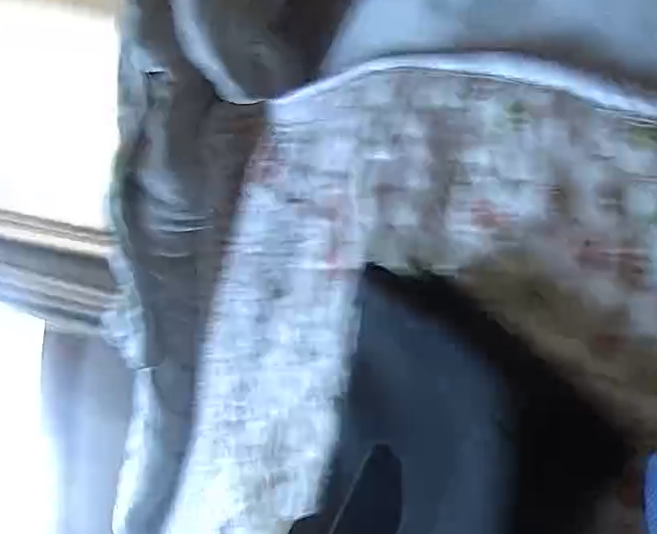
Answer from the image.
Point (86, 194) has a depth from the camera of 213.7 cm.
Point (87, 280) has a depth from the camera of 212.2 cm.
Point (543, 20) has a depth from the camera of 20.7 cm.
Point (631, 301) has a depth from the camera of 13.9 cm.
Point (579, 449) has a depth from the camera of 14.3 cm.
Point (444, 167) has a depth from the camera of 24.5 cm.
